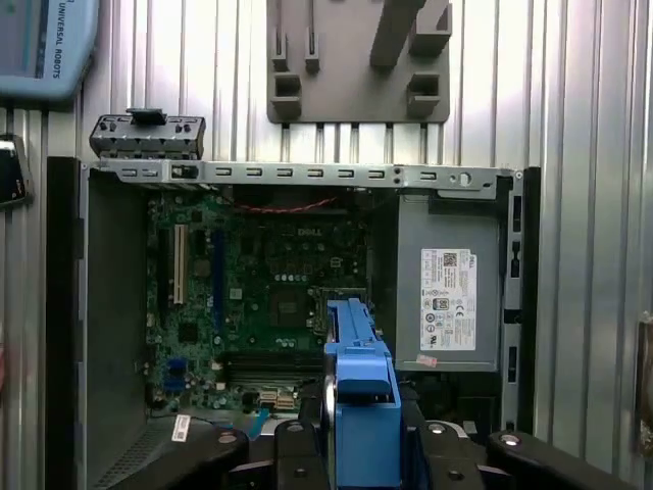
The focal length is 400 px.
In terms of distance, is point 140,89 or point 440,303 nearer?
point 440,303

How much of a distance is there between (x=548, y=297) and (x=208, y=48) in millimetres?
484

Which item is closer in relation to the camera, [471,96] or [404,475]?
[404,475]

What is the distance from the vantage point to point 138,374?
42.6 cm

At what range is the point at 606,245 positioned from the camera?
1.518 ft

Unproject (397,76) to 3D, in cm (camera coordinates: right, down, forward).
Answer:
(8.0, -19.6, 45.4)

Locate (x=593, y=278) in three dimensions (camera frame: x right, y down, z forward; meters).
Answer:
(0.309, 0.033, 0.463)

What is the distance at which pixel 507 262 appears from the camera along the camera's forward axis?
29.6cm

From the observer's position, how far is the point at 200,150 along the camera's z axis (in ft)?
1.130

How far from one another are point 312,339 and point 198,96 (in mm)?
304

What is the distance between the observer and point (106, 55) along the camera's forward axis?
456mm

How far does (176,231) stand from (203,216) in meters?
0.033

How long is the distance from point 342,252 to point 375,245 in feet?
0.129

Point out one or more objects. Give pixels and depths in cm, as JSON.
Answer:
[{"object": "grey power supply", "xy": [449, 307], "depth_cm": 30.6}, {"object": "green circuit board", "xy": [256, 296], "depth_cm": 44.4}]

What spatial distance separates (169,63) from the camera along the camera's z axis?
458 millimetres

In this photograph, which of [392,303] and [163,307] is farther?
[163,307]

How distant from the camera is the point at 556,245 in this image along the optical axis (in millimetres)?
464

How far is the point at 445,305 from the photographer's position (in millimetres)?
306
